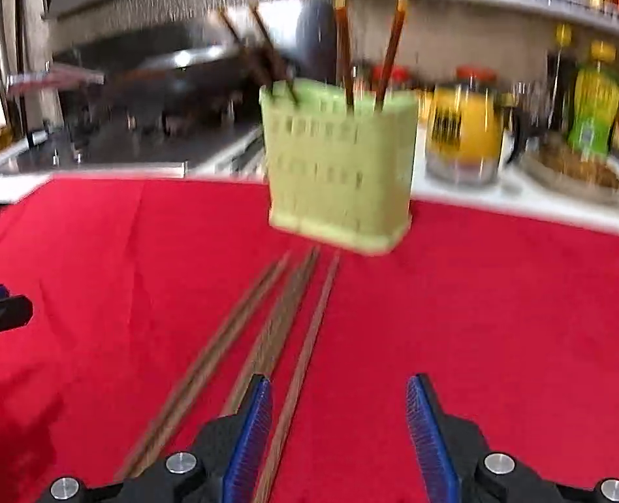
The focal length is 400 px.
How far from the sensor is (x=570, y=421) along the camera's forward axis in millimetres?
199

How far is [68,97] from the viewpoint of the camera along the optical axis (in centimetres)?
108.1

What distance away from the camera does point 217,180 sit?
536 millimetres

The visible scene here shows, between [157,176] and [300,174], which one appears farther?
[157,176]

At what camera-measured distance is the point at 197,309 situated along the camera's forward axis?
31.3 centimetres

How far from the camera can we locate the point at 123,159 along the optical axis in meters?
0.649

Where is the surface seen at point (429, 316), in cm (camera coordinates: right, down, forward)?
(9.0, 4.9, 29.2)

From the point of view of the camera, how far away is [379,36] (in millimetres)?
764

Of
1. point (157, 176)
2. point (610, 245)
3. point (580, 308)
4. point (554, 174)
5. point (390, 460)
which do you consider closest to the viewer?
point (390, 460)

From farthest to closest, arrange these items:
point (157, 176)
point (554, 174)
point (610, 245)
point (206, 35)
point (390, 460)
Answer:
point (206, 35) → point (157, 176) → point (554, 174) → point (610, 245) → point (390, 460)

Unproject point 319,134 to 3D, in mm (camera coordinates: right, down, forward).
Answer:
(8, -102, 341)

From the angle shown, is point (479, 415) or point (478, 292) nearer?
point (479, 415)

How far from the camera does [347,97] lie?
31.2 centimetres

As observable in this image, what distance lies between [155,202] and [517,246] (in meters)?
0.432

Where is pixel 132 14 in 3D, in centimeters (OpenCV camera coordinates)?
(-48.7, -65.1, 87.8)

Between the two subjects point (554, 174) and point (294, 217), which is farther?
point (554, 174)

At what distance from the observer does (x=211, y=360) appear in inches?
10.25

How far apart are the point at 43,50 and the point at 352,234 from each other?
131.9 centimetres

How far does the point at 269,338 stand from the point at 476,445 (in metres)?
0.212

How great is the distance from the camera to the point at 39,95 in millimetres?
1113

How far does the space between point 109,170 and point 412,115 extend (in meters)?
0.517

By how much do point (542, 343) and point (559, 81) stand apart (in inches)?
25.42

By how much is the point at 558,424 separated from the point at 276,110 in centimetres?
33.8
